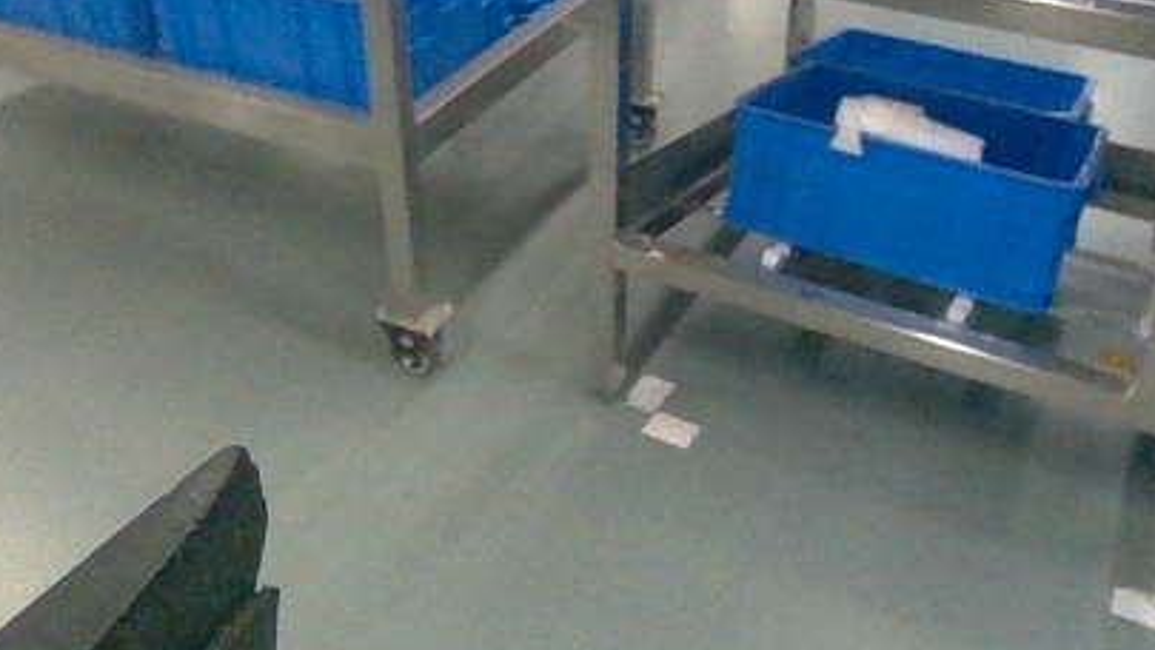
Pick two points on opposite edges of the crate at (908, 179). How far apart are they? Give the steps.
Actual size ≈ 41.1 cm
Endpoints: (736, 137), (1077, 222)
Size in pixels = √((1077 − 736)² + (222 − 137)²) = 351 px
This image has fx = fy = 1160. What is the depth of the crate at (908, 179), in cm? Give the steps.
Distance from the camera = focal length × actual size ÷ size in pixels = 1160 × 41.1 ÷ 351 = 135.8 cm
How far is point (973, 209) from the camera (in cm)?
133.8
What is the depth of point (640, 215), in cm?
154.2
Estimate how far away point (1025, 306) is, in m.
1.352
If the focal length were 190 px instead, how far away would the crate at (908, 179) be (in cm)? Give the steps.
Distance from the camera = focal length × actual size ÷ size in pixels = 190 × 41.1 ÷ 351 = 22.2 cm
